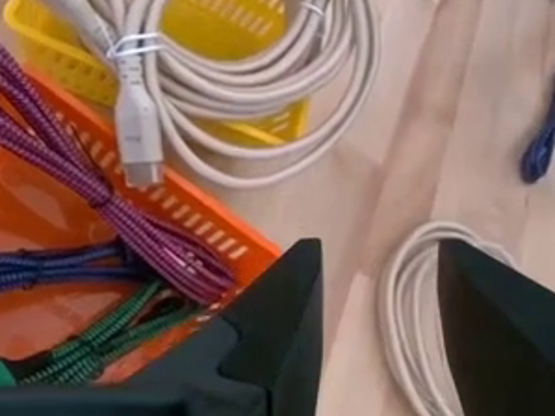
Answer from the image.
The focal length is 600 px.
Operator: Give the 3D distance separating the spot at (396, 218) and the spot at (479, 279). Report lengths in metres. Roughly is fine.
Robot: Roughly 0.34 metres.
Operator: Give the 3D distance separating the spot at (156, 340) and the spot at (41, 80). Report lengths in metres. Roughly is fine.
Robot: Roughly 0.13 metres.
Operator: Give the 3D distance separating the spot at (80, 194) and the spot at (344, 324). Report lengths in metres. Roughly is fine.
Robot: Roughly 0.18 metres.
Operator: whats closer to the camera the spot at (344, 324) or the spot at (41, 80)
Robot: Closer: the spot at (41, 80)
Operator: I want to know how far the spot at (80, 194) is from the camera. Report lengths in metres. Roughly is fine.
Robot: Its depth is about 0.26 metres.
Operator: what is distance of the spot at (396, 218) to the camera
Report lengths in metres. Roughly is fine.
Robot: About 0.42 metres.
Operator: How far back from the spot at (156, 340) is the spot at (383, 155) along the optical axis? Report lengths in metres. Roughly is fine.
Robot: It's 0.13 metres farther away.
